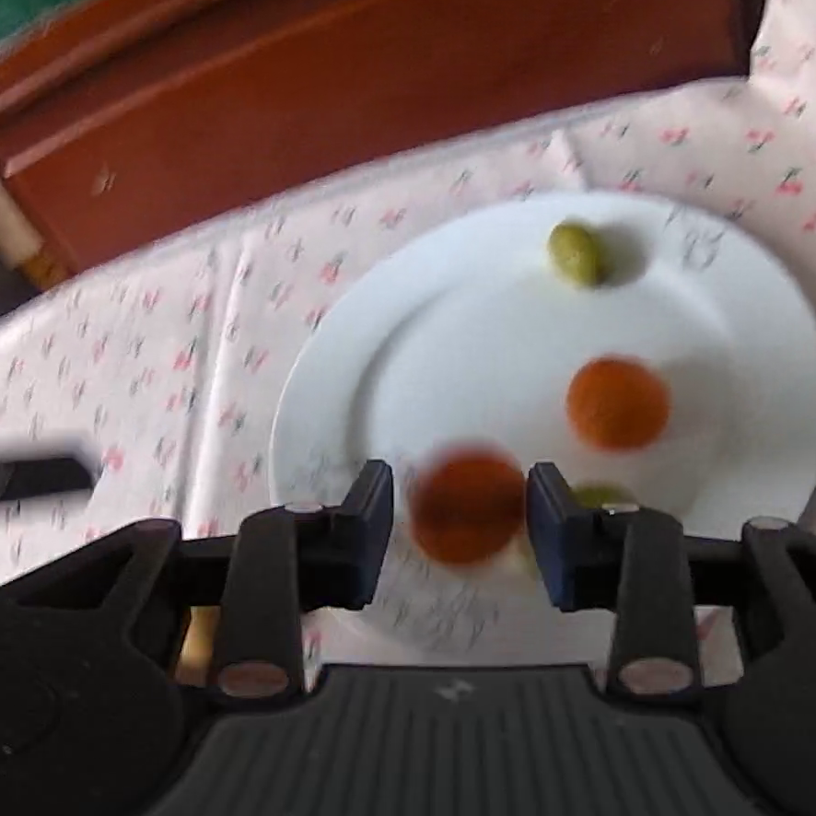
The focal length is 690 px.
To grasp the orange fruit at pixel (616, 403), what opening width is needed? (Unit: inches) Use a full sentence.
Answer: From the image, the width of the orange fruit at pixel (616, 403) is estimated at 1.3 in.
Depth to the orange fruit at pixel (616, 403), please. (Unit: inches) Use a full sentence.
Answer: Relative to the camera, the orange fruit at pixel (616, 403) sits at a depth of 8.2 in.
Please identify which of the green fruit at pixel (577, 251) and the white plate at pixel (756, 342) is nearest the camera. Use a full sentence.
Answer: Between the green fruit at pixel (577, 251) and the white plate at pixel (756, 342), the one more in the foreground is the white plate.
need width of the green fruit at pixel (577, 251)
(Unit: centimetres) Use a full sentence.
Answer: A gripper closing on the green fruit at pixel (577, 251) needs an opening of about 2.2 cm.
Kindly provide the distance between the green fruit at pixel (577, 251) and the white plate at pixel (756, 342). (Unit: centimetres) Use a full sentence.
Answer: A string stretched from the green fruit at pixel (577, 251) to the white plate at pixel (756, 342) would measure 7.9 cm.
